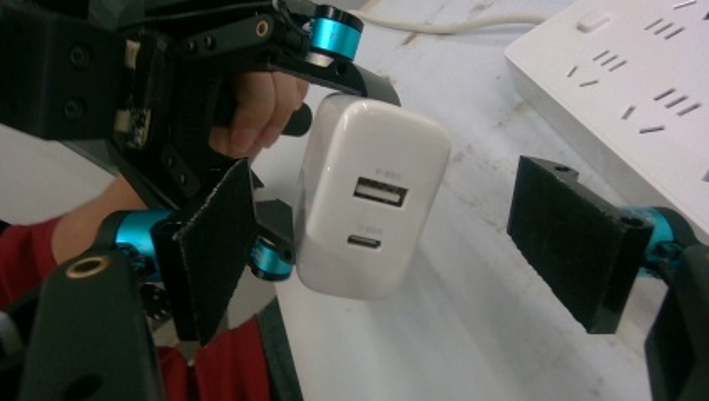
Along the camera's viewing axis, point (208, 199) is 8 centimeters out.
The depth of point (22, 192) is 127 centimeters.
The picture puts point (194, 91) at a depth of 16 centimeters.
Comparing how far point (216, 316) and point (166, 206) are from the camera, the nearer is point (216, 316).
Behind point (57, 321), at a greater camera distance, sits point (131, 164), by 10 centimeters.
